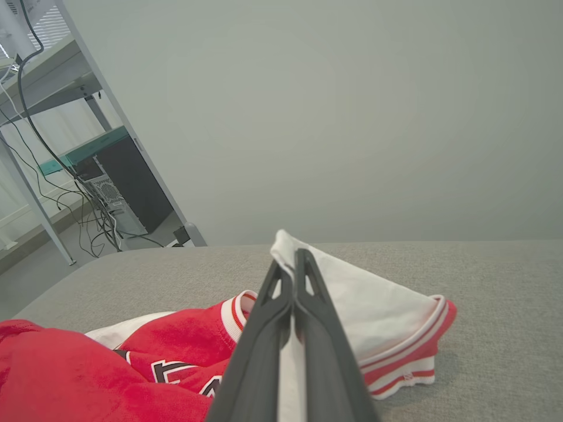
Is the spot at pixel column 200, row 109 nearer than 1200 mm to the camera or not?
Yep.
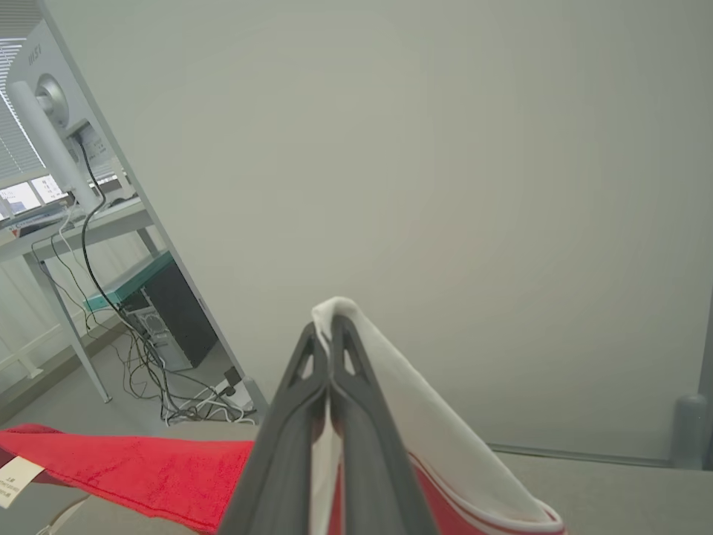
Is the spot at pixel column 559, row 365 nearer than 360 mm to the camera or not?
Nope.
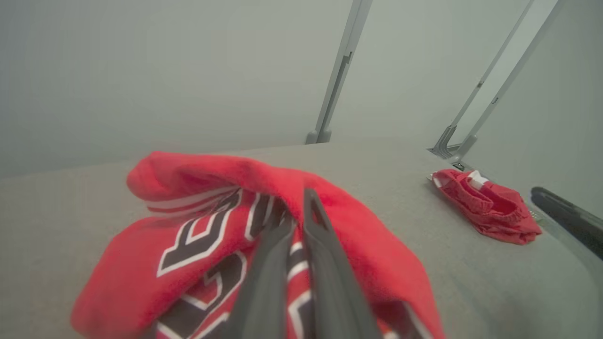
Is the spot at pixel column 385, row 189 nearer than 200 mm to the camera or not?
Nope.
